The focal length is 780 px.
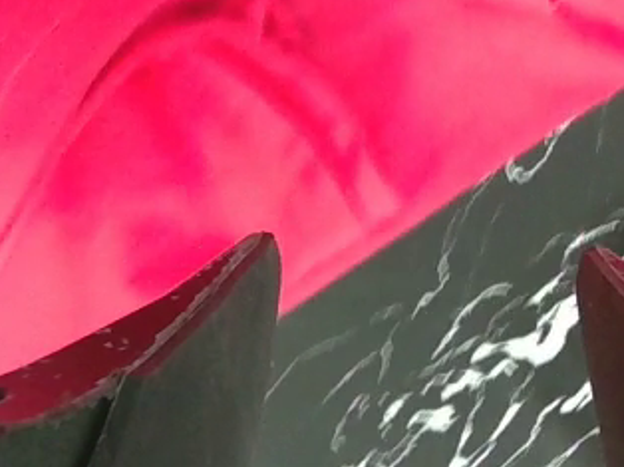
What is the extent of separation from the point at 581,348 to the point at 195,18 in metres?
0.245

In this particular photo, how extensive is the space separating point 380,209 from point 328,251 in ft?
0.075

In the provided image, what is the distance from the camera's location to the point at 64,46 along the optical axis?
0.630ft

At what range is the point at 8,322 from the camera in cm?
22.8

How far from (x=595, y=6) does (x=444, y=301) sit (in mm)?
125

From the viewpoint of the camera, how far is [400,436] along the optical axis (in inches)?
13.04

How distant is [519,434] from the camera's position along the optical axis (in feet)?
1.194

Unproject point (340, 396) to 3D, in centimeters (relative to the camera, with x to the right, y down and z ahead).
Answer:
(1.2, 6.2, 30.8)

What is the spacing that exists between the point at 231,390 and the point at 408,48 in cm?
14.9

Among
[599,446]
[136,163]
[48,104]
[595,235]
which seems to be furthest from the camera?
[599,446]

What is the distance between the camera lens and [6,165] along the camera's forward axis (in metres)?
0.200

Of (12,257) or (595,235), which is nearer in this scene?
(12,257)

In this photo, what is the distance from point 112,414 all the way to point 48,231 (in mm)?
146

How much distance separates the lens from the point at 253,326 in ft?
0.434

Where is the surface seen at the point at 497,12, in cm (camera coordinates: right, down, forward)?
(6.0, -7.2, 24.3)

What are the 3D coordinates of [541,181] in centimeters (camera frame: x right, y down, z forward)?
(9.0, -2.0, 29.6)

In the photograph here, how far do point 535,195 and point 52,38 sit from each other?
0.609 feet

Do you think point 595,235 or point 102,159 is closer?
point 102,159

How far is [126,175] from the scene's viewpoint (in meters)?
0.217

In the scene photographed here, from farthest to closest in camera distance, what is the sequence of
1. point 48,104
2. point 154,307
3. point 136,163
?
point 136,163, point 48,104, point 154,307

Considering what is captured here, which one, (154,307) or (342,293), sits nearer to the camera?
(154,307)

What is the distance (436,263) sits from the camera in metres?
0.295

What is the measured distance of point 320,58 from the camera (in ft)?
0.749
